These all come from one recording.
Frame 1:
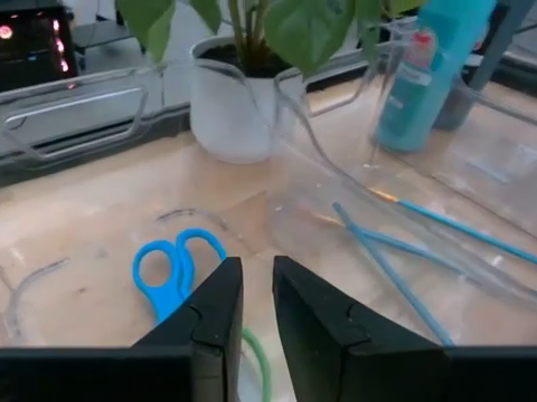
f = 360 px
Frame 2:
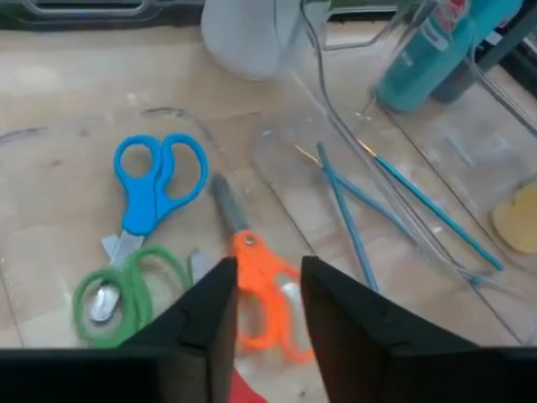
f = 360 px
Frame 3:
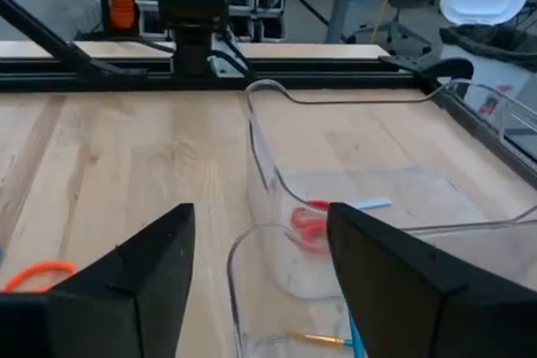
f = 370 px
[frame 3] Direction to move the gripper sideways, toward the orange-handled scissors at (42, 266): left.
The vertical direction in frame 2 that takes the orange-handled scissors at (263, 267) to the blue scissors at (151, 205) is up.
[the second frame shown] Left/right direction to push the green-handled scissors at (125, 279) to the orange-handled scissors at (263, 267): right.
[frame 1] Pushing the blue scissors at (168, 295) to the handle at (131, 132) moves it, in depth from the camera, farther
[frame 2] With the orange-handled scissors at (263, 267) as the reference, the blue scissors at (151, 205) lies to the left in the picture.
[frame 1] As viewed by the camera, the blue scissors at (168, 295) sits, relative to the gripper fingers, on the left.
